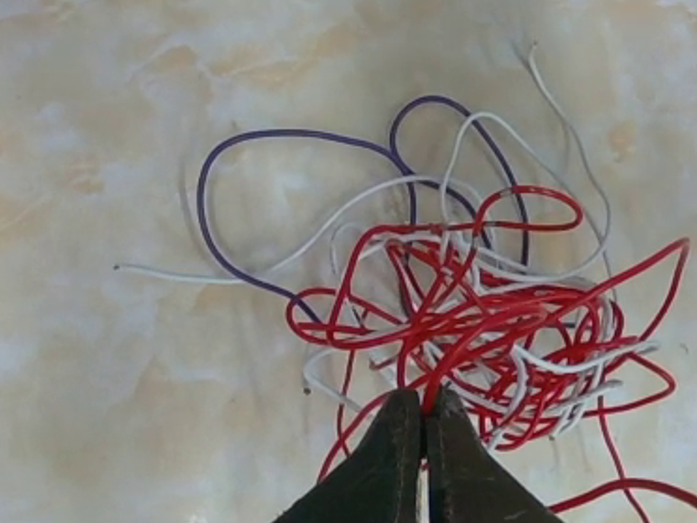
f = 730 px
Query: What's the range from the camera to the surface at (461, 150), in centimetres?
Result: approximately 25.1 centimetres
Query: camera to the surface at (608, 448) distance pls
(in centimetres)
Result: approximately 26.0 centimetres
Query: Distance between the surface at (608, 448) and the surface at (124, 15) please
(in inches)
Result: approximately 8.5 inches
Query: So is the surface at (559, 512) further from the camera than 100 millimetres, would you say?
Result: yes
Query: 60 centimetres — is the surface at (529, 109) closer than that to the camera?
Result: yes
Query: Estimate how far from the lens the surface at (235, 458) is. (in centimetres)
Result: approximately 22.5 centimetres
